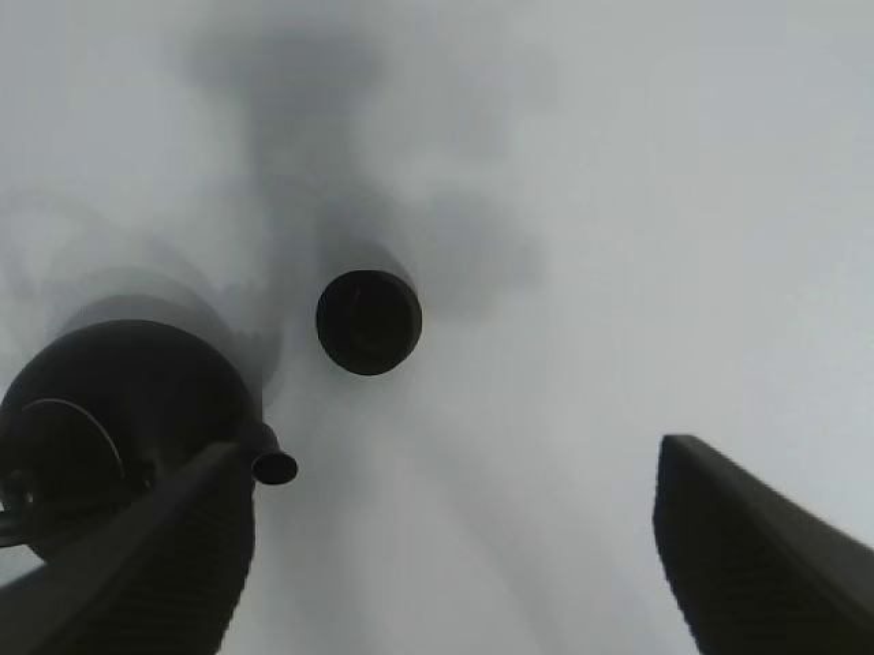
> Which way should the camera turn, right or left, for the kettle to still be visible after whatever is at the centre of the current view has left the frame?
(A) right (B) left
(B) left
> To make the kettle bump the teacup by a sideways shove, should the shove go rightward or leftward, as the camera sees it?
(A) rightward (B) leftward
(A) rightward
